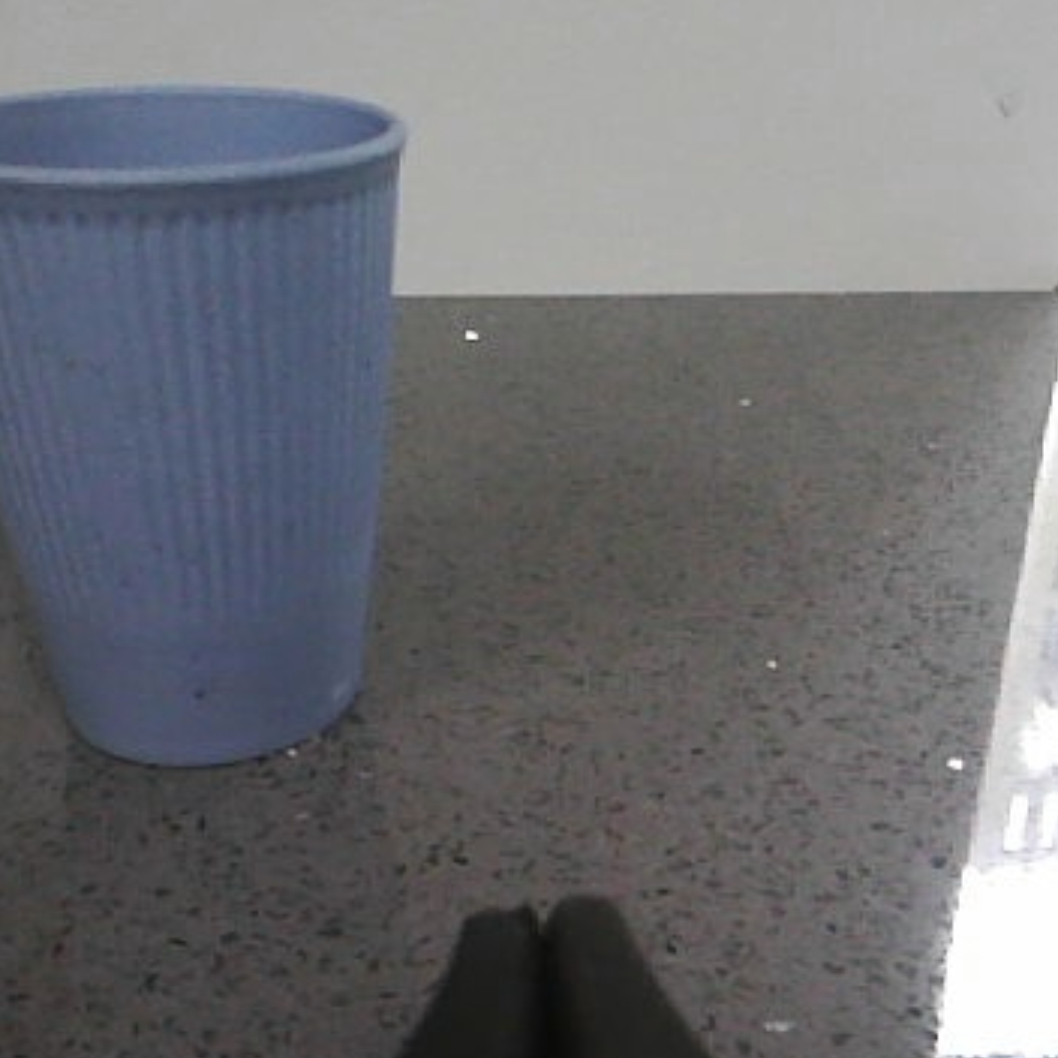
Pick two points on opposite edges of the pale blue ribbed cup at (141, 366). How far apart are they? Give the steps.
Physical size: about 12.3 cm
Edge pixels: (141, 88), (141, 761)
Apparent size = 761 - 88 = 673 px
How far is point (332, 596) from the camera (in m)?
0.26
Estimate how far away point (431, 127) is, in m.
0.52
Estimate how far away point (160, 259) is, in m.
0.21
